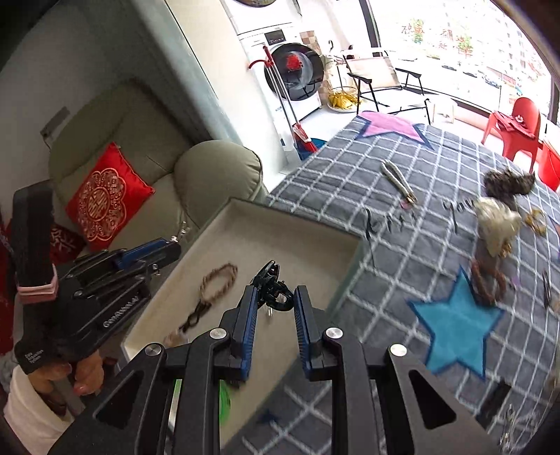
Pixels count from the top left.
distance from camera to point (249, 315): 87 millimetres.
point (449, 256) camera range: 191 millimetres.
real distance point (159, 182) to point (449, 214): 955 millimetres.
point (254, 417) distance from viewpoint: 146 millimetres.
